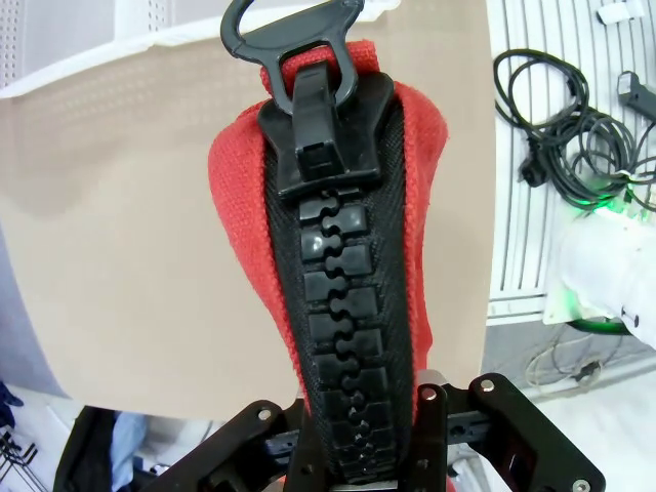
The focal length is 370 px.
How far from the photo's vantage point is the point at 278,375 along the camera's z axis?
41.0 cm

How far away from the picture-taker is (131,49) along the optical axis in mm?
279

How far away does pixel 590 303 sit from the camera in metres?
0.445

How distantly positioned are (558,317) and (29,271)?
2.567 ft

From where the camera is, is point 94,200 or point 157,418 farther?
point 157,418

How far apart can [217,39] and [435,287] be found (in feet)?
1.054

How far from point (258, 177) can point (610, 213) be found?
20.87 inches

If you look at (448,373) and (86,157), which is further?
(448,373)

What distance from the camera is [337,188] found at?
0.234 ft

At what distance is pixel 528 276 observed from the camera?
0.510m

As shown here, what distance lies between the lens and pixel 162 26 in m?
0.270

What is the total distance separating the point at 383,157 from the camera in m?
0.076

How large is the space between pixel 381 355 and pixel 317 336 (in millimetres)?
13

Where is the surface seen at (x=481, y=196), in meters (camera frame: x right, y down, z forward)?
(0.146, -0.054, 0.335)

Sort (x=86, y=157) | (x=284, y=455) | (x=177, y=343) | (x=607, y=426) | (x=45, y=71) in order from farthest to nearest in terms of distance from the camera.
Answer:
(x=607, y=426) → (x=177, y=343) → (x=86, y=157) → (x=45, y=71) → (x=284, y=455)

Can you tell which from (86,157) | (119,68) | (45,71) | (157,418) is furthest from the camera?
(157,418)

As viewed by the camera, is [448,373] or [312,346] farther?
[448,373]

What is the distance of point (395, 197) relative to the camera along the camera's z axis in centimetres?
7.5

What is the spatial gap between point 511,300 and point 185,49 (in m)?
0.546

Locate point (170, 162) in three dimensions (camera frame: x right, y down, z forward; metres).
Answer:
(-0.154, -0.087, 0.331)

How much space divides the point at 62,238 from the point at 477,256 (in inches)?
18.31

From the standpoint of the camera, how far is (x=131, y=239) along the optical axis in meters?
0.359

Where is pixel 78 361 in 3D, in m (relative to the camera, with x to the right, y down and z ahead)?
(-0.350, 0.152, 0.420)
